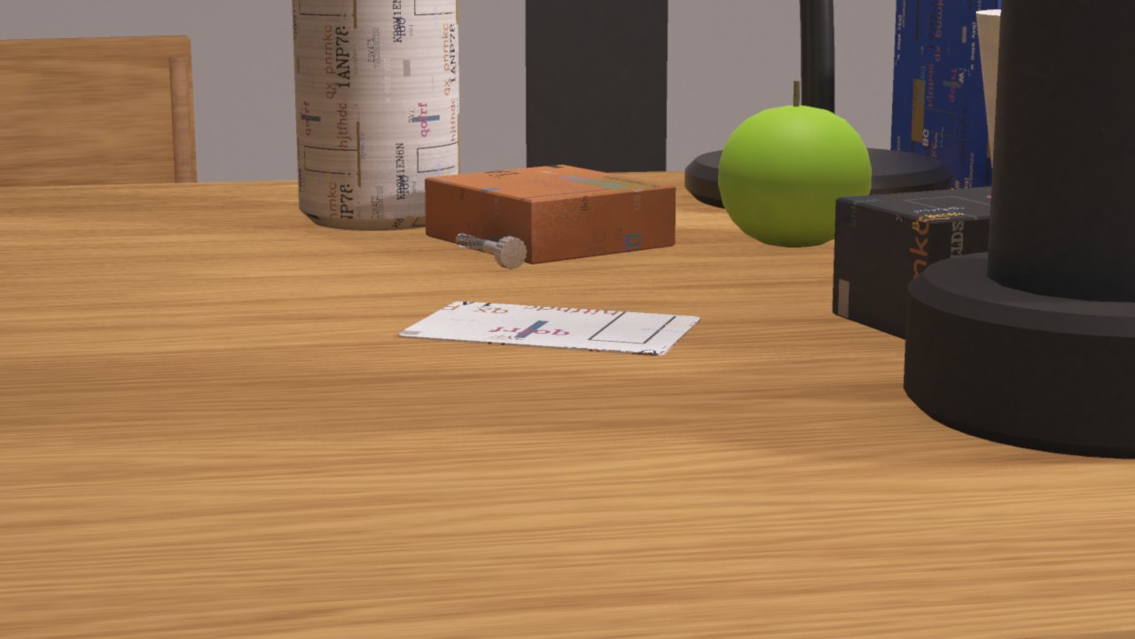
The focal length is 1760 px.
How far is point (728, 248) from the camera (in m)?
0.704
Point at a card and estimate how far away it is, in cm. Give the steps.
Position in the image: (554, 327)
Endpoints: (422, 319), (683, 336)
Apparent size = sqrt((683 - 422)**2 + (336 - 319)**2) = 262 px
Physical size ~ 8.6 cm
Distance = focal length * physical size / apparent size = 1760 * 8.6 / 262 = 57.8 cm
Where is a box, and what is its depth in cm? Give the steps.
Position in the image: (553, 211)
Endpoints: (426, 225), (675, 202)
Apparent size = sqrt((675 - 426)**2 + (225 - 202)**2) = 250 px
Physical size ~ 10.4 cm
Distance = focal length * physical size / apparent size = 1760 * 10.4 / 250 = 73.2 cm
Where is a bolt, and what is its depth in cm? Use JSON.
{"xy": [502, 250], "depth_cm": 65.7}
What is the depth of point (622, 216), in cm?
69.1
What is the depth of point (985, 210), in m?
0.547
